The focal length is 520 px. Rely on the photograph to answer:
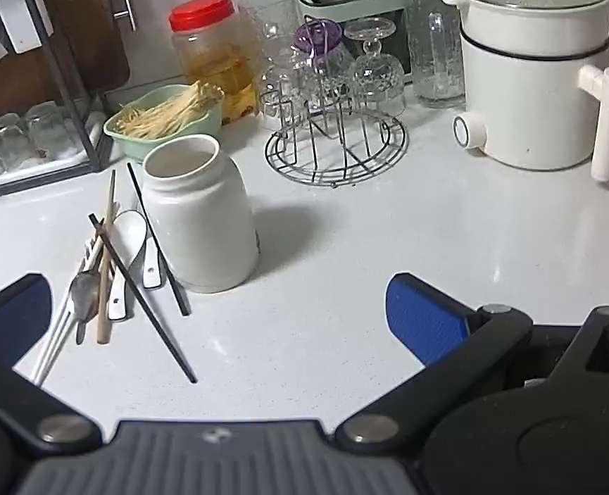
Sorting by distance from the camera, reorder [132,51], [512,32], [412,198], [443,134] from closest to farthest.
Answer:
[512,32] < [412,198] < [443,134] < [132,51]

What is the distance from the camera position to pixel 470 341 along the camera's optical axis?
0.275ft

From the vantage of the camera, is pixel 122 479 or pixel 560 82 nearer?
pixel 122 479

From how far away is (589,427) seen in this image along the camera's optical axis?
58mm

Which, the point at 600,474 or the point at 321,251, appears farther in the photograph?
the point at 321,251

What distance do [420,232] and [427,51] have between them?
243 millimetres

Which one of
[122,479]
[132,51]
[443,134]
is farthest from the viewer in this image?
[132,51]

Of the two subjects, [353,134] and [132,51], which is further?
[132,51]

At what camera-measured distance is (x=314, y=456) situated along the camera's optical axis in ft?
0.184

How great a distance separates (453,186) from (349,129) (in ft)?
0.565

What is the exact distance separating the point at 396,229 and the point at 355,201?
0.065 m

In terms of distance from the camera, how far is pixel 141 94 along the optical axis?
0.785 m

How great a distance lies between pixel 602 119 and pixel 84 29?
663 millimetres

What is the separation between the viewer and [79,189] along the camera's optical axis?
65.3 centimetres

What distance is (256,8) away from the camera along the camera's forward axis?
62.4 cm

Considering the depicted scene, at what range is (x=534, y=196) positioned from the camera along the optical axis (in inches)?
19.50

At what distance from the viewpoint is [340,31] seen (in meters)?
0.566

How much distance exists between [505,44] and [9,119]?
0.676 m

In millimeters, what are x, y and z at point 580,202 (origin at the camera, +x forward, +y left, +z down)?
(473, -281, -33)

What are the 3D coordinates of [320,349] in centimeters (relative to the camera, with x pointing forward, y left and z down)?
(41.1, -1.4, 8.2)

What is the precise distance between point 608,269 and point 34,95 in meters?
0.765

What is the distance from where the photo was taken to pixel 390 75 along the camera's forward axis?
22.41 inches

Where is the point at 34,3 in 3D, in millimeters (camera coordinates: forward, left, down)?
(519, 325, -290)
